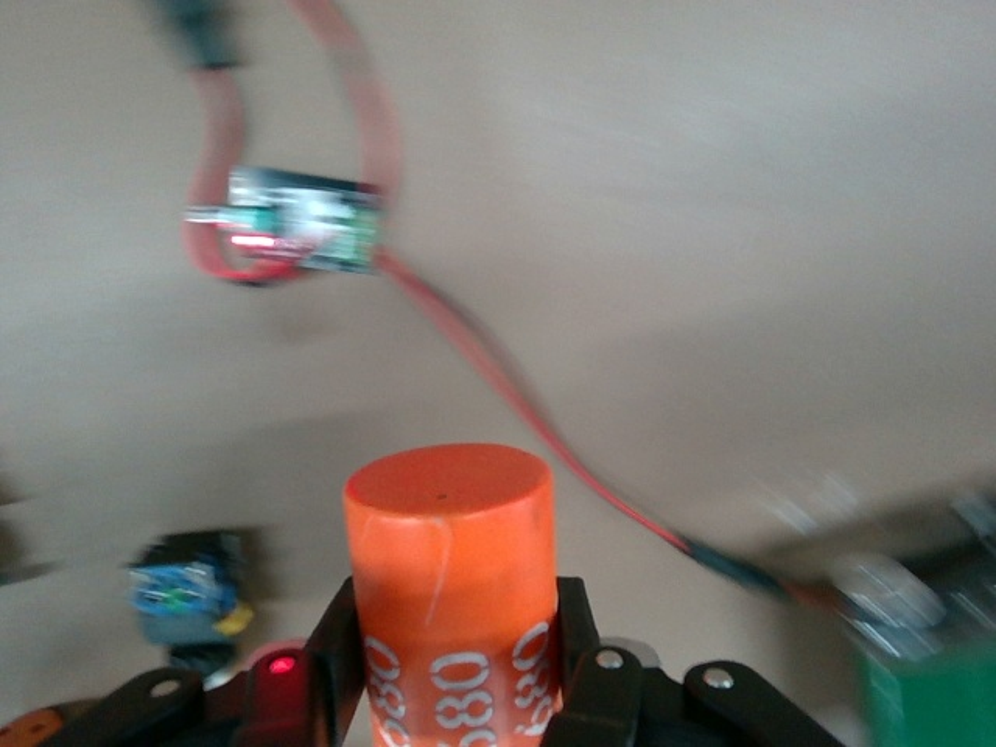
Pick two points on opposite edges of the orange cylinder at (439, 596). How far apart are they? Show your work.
Actual span ≈ 4.4 cm
Edges: (357, 600), (556, 592)
Span in pixels = √((556 - 357)² + (600 - 592)²) = 199 px
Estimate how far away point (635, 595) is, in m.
0.29
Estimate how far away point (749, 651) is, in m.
0.30
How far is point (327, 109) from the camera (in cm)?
23.3
